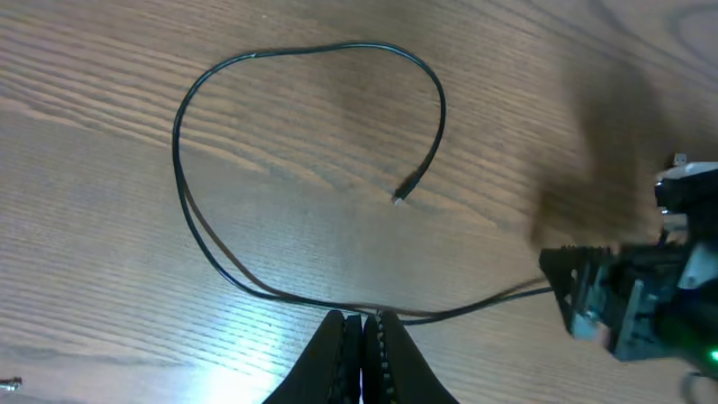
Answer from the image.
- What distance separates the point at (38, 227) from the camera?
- 30.5 centimeters
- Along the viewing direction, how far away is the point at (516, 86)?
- 35.1 centimeters
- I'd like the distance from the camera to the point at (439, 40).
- 34.2 centimeters
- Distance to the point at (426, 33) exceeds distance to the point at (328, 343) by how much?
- 26.7 centimeters
